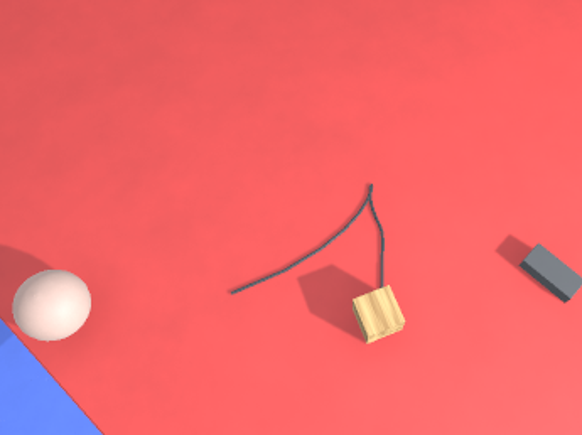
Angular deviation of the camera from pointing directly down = 23°
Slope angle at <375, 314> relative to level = 0°
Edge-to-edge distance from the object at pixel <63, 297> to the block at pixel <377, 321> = 25.2 centimetres
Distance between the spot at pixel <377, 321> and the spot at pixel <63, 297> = 28.8 centimetres
